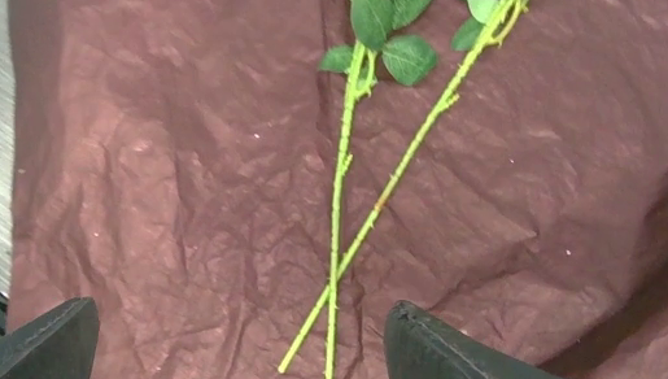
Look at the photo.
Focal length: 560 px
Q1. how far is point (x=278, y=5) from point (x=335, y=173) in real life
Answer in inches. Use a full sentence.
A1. The segment joining point (x=335, y=173) and point (x=278, y=5) has a length of 5.1 in.

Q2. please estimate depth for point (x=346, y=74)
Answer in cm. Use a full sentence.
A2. Point (x=346, y=74) has a depth from the camera of 40.6 cm.

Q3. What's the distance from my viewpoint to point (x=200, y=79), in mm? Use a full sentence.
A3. The range from the camera to point (x=200, y=79) is 410 mm.

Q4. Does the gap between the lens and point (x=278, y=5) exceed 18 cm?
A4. yep

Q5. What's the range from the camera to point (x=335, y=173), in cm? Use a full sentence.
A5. Looking through the camera, point (x=335, y=173) is about 39.4 cm away.

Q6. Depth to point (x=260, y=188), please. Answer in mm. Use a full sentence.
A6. Point (x=260, y=188) is at a depth of 398 mm.

